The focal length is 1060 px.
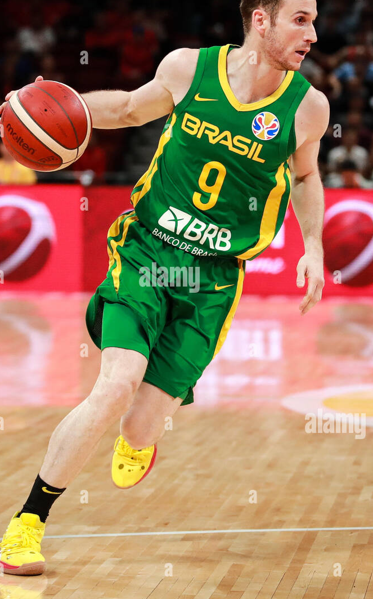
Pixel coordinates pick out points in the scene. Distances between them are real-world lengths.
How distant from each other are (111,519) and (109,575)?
77cm

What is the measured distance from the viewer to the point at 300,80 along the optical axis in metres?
4.36

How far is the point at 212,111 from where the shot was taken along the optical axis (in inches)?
166

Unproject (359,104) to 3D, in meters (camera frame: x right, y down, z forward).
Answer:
(2.17, -2.45, 13.32)

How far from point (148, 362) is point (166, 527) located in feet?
2.95

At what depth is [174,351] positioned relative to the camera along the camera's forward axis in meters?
4.33

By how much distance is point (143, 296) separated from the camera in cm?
420

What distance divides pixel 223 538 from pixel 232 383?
3.62 metres

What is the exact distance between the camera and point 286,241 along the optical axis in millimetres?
11945

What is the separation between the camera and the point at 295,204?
4506mm

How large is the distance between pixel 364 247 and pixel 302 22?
785cm

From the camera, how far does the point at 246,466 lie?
19.3ft

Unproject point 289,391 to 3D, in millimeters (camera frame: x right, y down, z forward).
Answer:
(769, 687, 7905)

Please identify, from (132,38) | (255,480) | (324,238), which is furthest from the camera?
(132,38)

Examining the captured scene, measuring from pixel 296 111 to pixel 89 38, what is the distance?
40.0 ft

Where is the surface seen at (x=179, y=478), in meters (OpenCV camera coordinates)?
(-0.04, 0.96, 5.66)

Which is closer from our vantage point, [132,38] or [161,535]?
[161,535]

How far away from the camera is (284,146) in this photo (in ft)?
13.9

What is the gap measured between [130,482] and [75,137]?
5.21ft

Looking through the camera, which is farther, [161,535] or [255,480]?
[255,480]

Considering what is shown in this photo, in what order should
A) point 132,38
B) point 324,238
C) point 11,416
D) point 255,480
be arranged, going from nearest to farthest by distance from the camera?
point 255,480
point 11,416
point 324,238
point 132,38

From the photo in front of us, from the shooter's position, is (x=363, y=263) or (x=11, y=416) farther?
(x=363, y=263)

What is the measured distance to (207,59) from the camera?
431 centimetres
